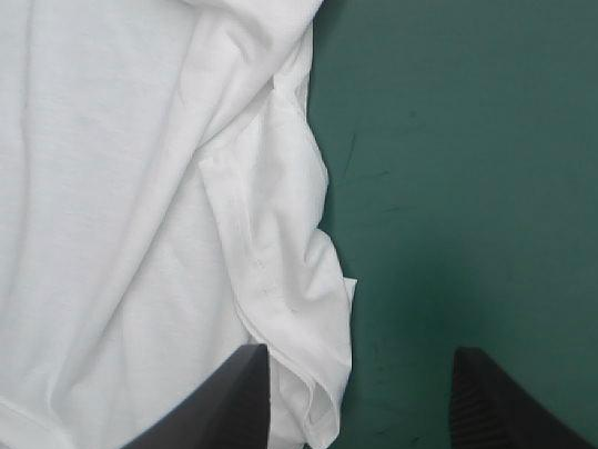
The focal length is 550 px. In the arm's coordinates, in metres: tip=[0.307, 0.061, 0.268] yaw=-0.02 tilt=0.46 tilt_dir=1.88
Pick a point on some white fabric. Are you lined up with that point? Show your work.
White fabric: at (163, 178)
Going straight down, the gripper lands at: (407, 323)
Offset right in the picture ≈ -0.142 m
Offset up in the picture ≈ 0.081 m
Picture right, in the arm's axes = (cos(yaw), sin(yaw)) = (cos(-0.02), sin(-0.02)) = (1.000, -0.020)
Picture up, in the arm's axes = (-sin(yaw), cos(yaw)) = (0.020, 1.000)
Move = offset right × picture right + offset up × picture up = -0.142 × (1.000, -0.020) + 0.081 × (0.020, 1.000) = (-0.140, 0.084) m
Target = tip + move = (0.307, 0.061) + (-0.140, 0.084) = (0.167, 0.145) m
Distance to move = √((-0.140)² + 0.084²) = 0.163 m
Lined up (within 0.02 m)? 0.163 ≥ 0.02, so no
